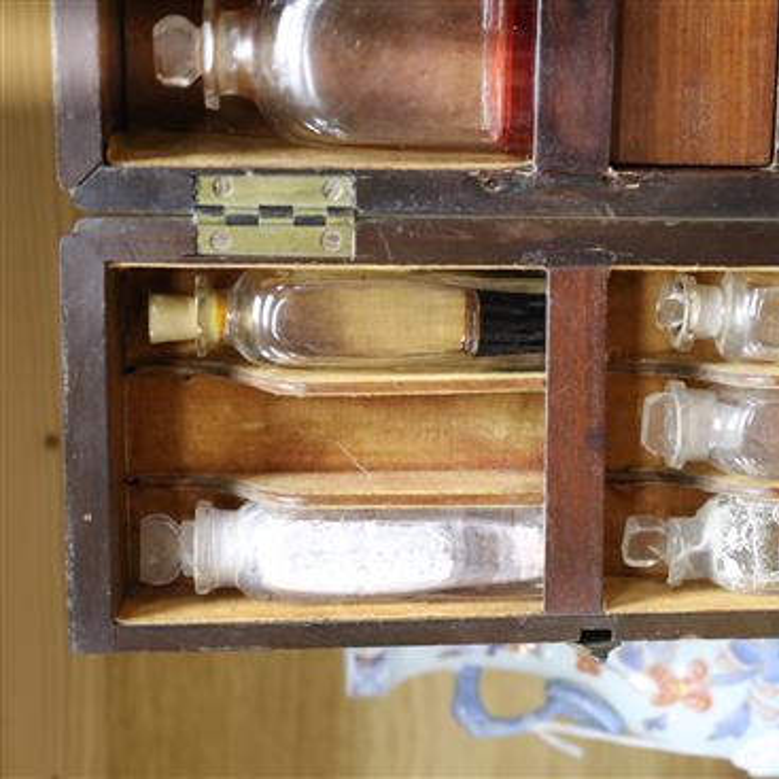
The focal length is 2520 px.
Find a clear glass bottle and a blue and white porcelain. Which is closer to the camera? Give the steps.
Clear glass bottle: at (342, 550), depth ≈ 65.4 cm
Blue and white porcelain: at (646, 688), depth ≈ 80.1 cm
Depths: 65.4 < 80.1
Answer: clear glass bottle
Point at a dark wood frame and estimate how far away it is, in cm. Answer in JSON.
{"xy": [580, 429], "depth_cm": 64.1}
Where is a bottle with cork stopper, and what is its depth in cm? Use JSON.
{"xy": [353, 317], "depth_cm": 65.6}
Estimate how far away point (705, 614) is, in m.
0.65
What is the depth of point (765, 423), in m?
0.67
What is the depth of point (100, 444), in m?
0.63
